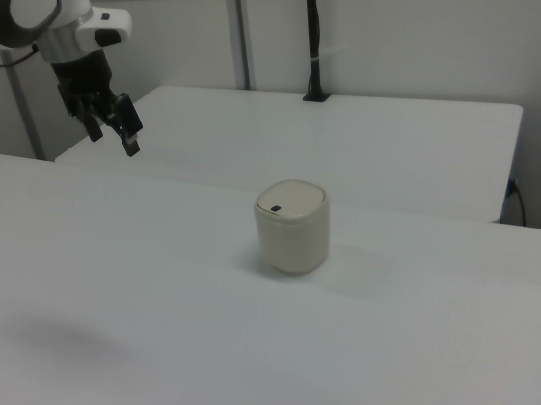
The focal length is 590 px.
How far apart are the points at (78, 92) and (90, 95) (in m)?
0.03
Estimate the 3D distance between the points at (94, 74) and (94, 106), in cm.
5.3
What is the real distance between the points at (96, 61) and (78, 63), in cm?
2.5
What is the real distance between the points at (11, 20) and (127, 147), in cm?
26.6
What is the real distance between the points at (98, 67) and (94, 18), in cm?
6.7
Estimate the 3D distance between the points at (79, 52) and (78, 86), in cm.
5.2
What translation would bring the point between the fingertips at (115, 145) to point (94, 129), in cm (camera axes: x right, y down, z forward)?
-3.5, -2.7, 1.4
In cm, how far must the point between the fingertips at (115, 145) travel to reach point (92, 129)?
4.8
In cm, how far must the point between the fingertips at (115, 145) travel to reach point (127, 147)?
5.3
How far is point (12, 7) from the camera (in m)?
0.66
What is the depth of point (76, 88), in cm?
81.6
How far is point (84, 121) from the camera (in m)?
0.92
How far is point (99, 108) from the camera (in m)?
0.85
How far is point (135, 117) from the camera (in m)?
0.84
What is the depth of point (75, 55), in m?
0.78
